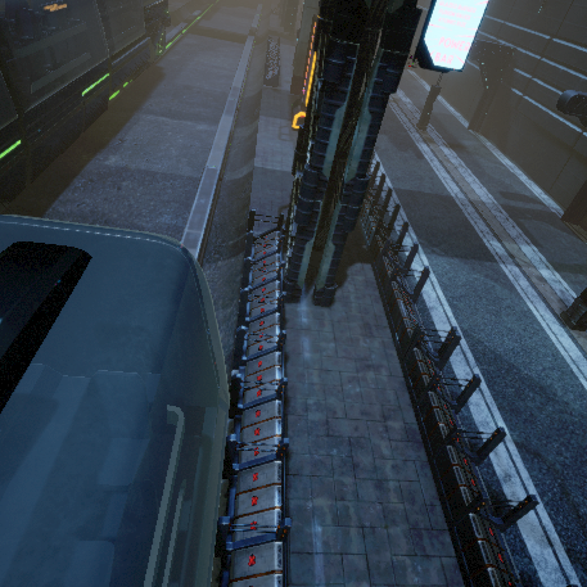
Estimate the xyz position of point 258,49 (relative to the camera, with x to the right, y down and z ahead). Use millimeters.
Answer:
(-3373, -23753, 40436)

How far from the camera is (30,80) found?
557 inches

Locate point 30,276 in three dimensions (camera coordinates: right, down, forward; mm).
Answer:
(-1746, -109, 2737)

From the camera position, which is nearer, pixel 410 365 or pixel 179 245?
pixel 179 245

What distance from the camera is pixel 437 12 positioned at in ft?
22.9

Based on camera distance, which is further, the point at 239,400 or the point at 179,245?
the point at 239,400

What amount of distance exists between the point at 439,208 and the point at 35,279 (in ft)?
55.1

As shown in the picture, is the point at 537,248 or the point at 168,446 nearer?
the point at 168,446

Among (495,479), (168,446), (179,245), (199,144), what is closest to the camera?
(179,245)

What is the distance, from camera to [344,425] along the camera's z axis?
8.32 m

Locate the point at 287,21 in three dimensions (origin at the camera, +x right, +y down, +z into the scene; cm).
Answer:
(-69, -2973, 4539)

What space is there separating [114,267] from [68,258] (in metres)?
0.99

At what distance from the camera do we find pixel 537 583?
6.63m

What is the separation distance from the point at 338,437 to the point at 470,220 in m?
12.3

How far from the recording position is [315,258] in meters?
12.8

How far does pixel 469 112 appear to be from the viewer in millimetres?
29603

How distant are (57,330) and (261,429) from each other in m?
3.96

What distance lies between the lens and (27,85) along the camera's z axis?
1580cm

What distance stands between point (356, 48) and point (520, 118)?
2121 cm

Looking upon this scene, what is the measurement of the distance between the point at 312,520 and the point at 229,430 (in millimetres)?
2167

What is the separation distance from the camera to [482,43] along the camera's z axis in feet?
79.9

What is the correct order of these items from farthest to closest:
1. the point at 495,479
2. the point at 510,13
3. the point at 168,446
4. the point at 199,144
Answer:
the point at 510,13 > the point at 199,144 > the point at 495,479 > the point at 168,446

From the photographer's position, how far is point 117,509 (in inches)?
135
